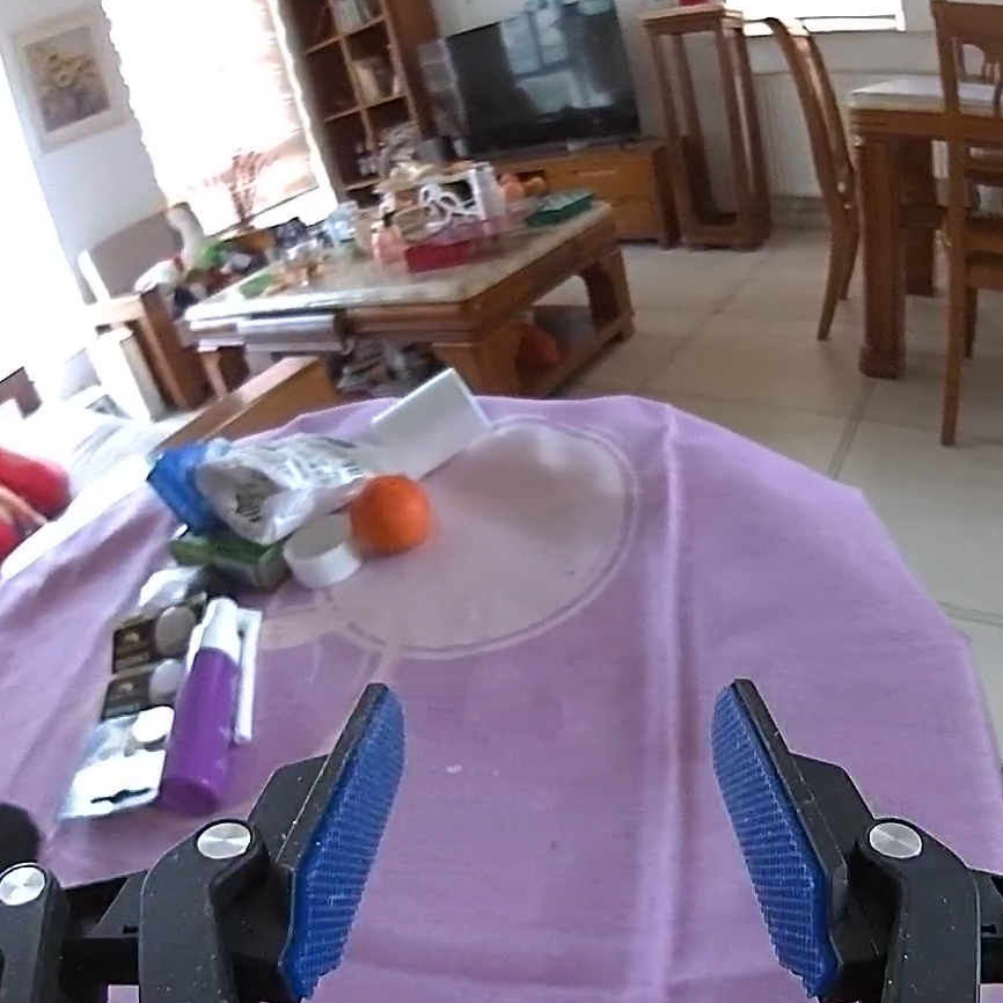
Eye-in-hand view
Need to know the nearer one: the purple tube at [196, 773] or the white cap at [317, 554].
purple tube

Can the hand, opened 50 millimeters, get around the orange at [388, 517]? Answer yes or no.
Yes

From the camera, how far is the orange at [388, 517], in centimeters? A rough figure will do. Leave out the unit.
31

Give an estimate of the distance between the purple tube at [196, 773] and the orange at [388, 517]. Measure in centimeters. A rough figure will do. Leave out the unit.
14

